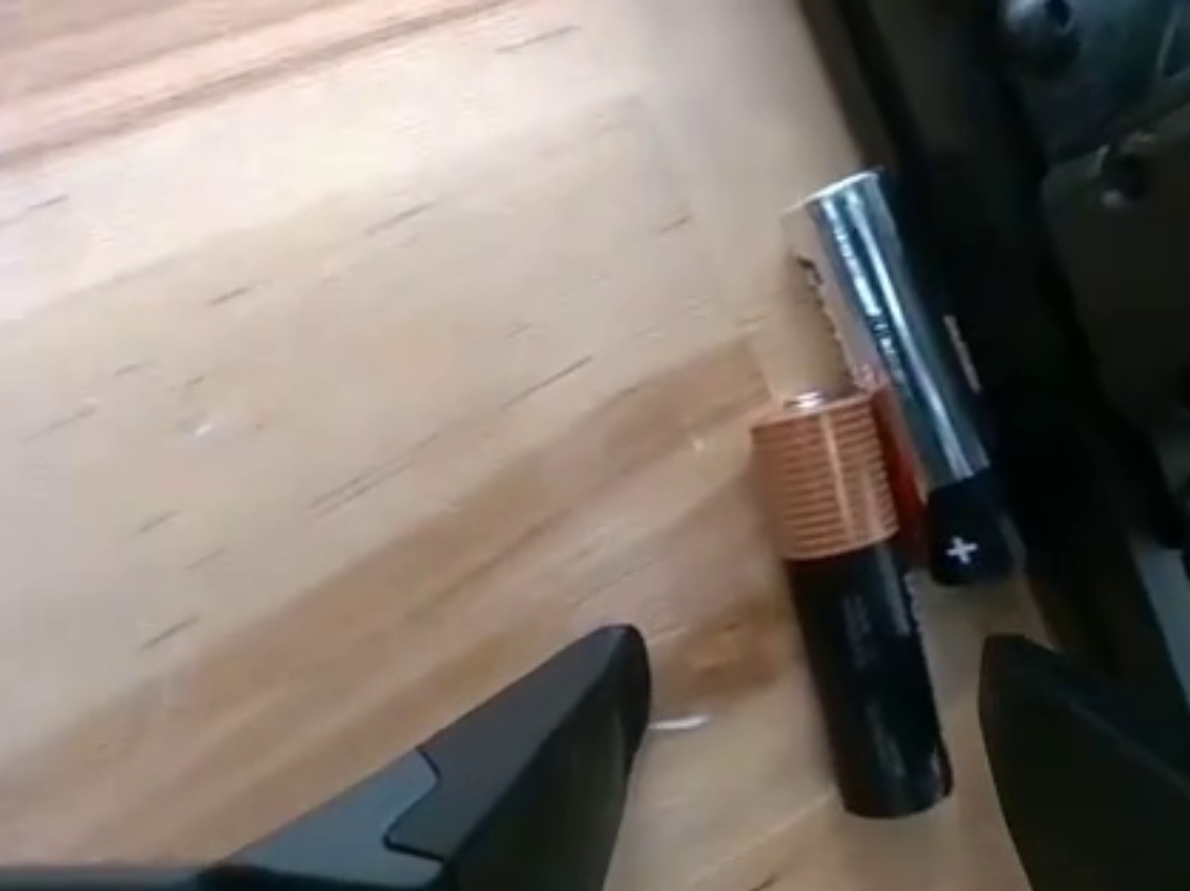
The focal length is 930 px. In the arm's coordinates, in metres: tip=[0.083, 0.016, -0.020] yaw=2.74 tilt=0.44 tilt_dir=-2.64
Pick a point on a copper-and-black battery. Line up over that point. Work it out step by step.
Copper-and-black battery: pixel (849, 613)
Going straight down, the gripper lands at: (814, 668)
Gap right in the image ≈ 0.000 m
Gap up in the image ≈ 0.008 m
Image right, in the arm's axes = (cos(yaw), sin(yaw)) = (cos(2.74), sin(2.74)) = (-0.920, 0.391)
Image up, in the arm's axes = (-sin(yaw), cos(yaw)) = (-0.391, -0.920)
Move = gap right · image right + gap up · image up = 0.000 · (-0.920, 0.391) + 0.008 · (-0.391, -0.920) = (-0.003, -0.007) m
Goal = tip + move = (0.083, 0.016) + (-0.003, -0.007) = (0.080, 0.009) m
Distance to move = √((-0.003)² + (-0.007)²) = 0.008 m
Lined up before moving (within 0.02 m)? 0.008 < 0.02, so yes
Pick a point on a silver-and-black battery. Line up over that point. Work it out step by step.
Silver-and-black battery: pixel (901, 371)
Going straight down, the gripper lands at: (814, 668)
Gap right in the image ≈ 0.005 m
Gap up in the image ≈ 0.034 m
Image right, in the arm's axes = (cos(yaw), sin(yaw)) = (cos(2.74), sin(2.74)) = (-0.920, 0.391)
Image up, in the arm's axes = (-sin(yaw), cos(yaw)) = (-0.391, -0.920)
Move = gap right · image right + gap up · image up = 0.005 · (-0.920, 0.391) + 0.034 · (-0.391, -0.920) = (-0.018, -0.029) m
Goal = tip + move = (0.083, 0.016) + (-0.018, -0.029) = (0.065, -0.013) m
Distance to move = √((-0.018)² + (-0.029)²) = 0.034 m
Lined up before moving (within 0.02 m)? 0.034 ≥ 0.02, so no
